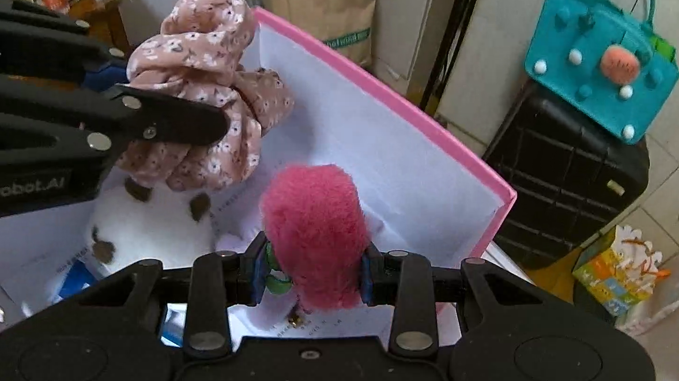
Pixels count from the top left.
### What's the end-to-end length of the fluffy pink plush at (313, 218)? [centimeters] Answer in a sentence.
In the real world, the longest dimension of the fluffy pink plush at (313, 218) is about 5.3 cm.

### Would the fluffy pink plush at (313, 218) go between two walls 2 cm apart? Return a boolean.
false

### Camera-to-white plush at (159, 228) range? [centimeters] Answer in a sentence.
From the lens, the white plush at (159, 228) is about 17.9 cm away.

